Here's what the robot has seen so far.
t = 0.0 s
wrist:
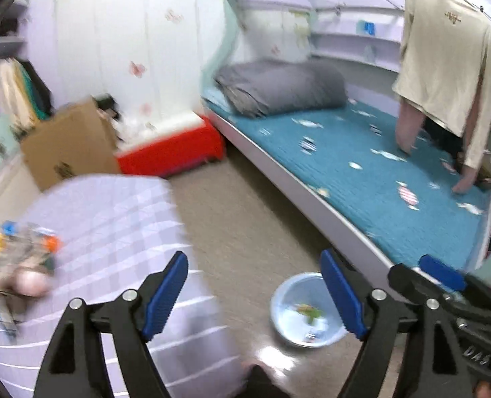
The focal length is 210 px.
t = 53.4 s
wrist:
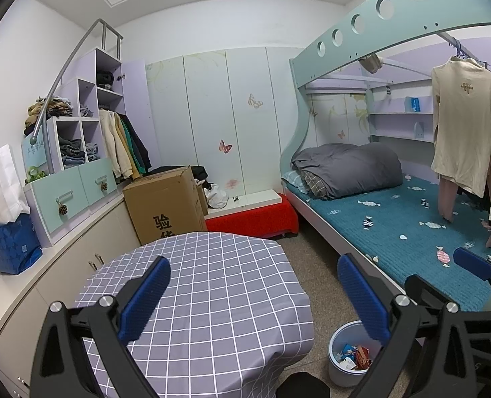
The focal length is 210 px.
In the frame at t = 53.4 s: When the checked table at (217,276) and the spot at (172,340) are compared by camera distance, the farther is the checked table at (217,276).
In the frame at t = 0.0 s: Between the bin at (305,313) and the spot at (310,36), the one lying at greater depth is the spot at (310,36).
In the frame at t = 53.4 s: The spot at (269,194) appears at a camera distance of 1919 mm.
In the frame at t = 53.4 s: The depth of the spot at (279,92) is 1778 mm.
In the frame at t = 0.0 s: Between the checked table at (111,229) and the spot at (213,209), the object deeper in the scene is the spot at (213,209).
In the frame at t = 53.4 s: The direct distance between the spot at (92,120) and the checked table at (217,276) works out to 1320 mm.
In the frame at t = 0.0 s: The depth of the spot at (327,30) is 1344 mm.
